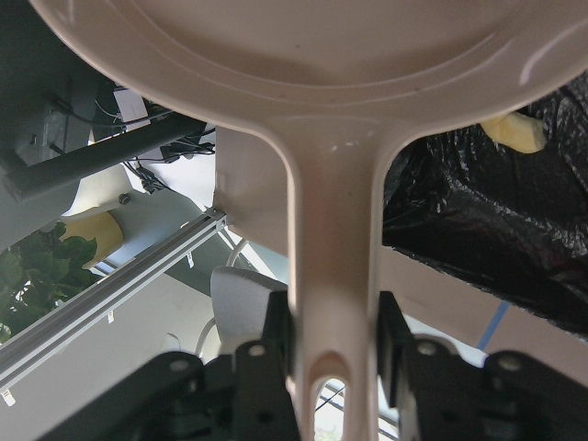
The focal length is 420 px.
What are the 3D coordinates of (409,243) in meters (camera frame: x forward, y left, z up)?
(0.538, -0.141, -0.031)

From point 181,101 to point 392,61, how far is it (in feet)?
0.28

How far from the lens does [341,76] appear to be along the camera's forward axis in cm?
17.1

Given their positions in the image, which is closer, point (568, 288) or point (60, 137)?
point (568, 288)

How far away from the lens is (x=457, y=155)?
1.540 ft

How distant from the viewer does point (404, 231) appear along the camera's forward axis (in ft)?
1.75

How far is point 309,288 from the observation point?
13.6 cm

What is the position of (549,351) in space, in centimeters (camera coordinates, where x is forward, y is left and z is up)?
(50.7, -30.1, -15.8)

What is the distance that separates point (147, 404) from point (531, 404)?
0.275 ft

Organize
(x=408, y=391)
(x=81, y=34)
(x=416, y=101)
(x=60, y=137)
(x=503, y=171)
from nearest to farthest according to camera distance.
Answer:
(x=408, y=391) → (x=81, y=34) → (x=416, y=101) → (x=503, y=171) → (x=60, y=137)

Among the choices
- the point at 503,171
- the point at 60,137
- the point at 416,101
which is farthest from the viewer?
the point at 60,137

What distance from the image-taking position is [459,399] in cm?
8.7

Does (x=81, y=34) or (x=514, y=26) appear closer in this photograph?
(x=81, y=34)

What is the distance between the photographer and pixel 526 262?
47.3 cm

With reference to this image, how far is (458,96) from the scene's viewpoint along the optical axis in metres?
0.15

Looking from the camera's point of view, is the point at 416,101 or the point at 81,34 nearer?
the point at 81,34

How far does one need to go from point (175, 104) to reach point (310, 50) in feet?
0.21

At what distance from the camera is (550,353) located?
50.7cm

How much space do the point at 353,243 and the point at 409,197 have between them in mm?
401

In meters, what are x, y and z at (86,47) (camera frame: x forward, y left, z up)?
(0.128, 0.064, 0.052)

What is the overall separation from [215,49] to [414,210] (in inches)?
15.47

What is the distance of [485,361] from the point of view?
10.3 cm

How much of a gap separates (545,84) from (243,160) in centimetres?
53.4
